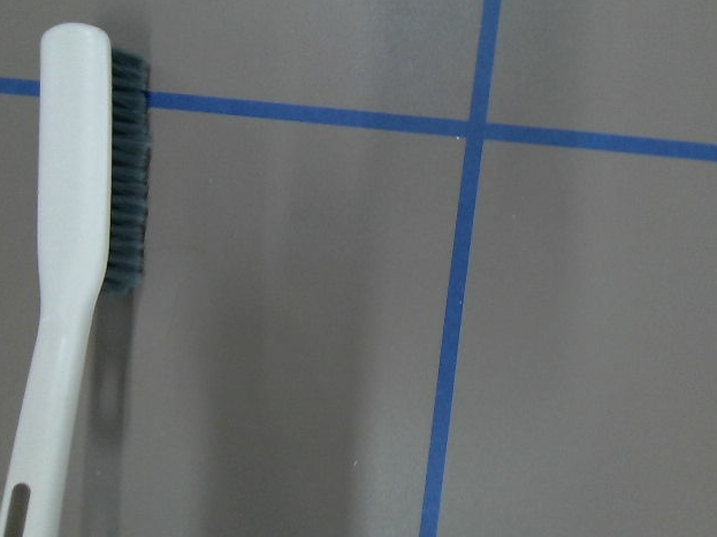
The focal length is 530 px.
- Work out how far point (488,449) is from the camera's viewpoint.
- approx. 310 millimeters
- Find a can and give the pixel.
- The camera can't see the can from here.
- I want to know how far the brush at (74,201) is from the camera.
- approx. 279 millimeters
